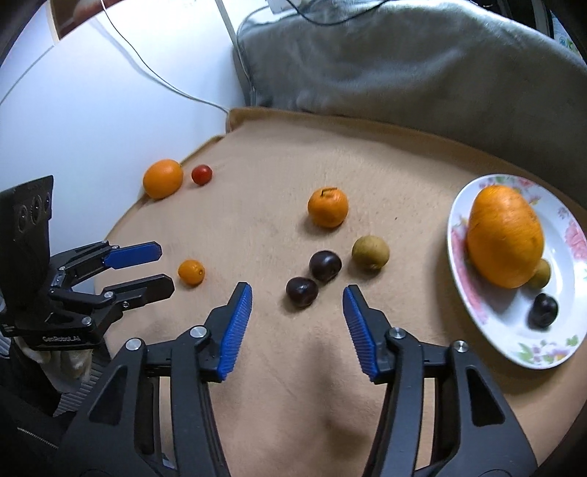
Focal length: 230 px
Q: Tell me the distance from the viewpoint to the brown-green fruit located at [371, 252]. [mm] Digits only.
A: 155
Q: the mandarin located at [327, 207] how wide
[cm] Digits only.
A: 3.6
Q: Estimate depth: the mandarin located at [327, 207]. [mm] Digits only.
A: 190
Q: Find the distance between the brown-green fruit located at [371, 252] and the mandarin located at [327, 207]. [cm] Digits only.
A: 5.6
